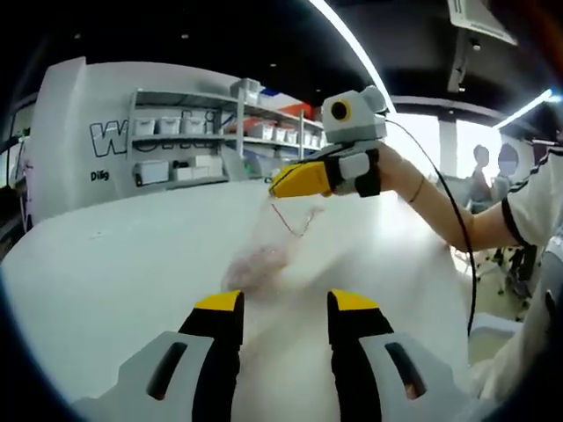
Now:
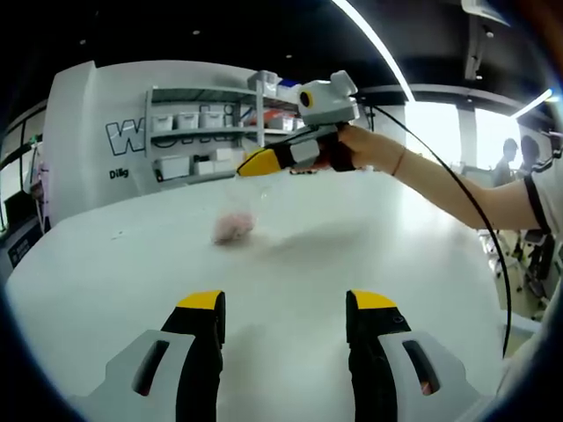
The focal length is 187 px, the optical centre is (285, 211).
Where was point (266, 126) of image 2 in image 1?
[245, 134]
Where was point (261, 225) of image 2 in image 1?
[229, 230]
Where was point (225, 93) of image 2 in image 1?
[208, 99]
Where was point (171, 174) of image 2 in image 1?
[151, 179]
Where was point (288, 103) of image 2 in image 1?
[269, 112]
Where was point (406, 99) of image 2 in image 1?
[388, 111]
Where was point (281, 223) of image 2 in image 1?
[248, 229]
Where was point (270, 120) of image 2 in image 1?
[250, 128]
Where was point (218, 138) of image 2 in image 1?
[198, 145]
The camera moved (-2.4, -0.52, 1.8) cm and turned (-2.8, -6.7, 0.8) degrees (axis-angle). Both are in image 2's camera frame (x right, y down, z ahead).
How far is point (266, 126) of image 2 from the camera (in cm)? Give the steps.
Same point in image 1: (245, 134)
Lens distortion: too large to triangulate
Depth by eye ≈ 343.2 cm
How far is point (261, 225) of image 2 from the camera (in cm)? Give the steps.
Same point in image 1: (229, 230)
Lens distortion: small
With the camera's turn undone = (229, 230) rotated by (2.8, 6.7, -0.8) degrees = (252, 221)
Parallax in x = 252 − 261 = -9 px, too small to triangulate
Depth by eye ≈ 37.8 cm
